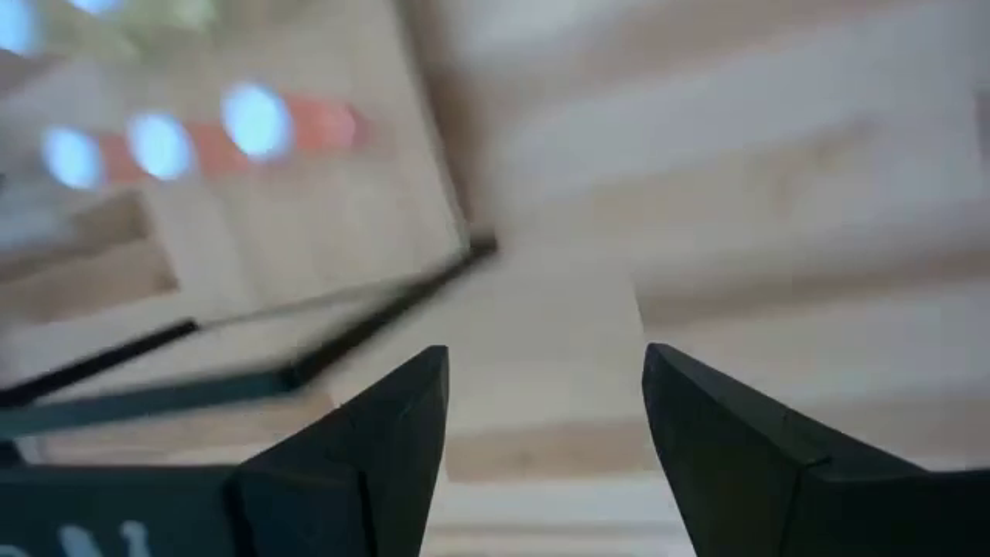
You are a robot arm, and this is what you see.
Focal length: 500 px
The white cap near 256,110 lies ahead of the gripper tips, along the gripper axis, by 0.113 meters.
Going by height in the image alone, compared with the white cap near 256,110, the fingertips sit lower.
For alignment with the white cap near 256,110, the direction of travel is left.
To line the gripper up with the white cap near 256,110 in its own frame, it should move 0.108 meters to the left and 0.050 meters up.
